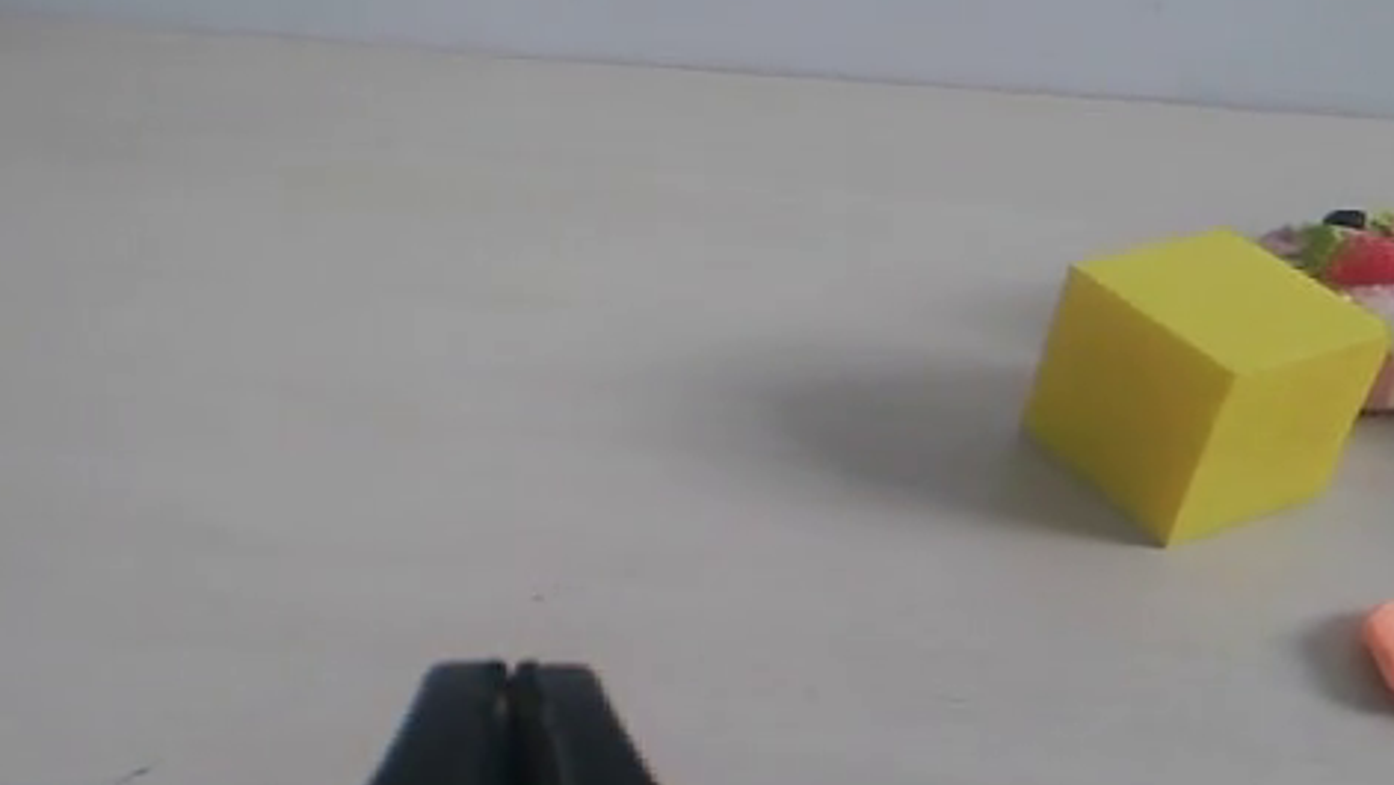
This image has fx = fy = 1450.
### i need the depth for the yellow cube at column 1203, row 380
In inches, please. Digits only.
14.8

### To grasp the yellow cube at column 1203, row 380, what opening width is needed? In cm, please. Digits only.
8.7

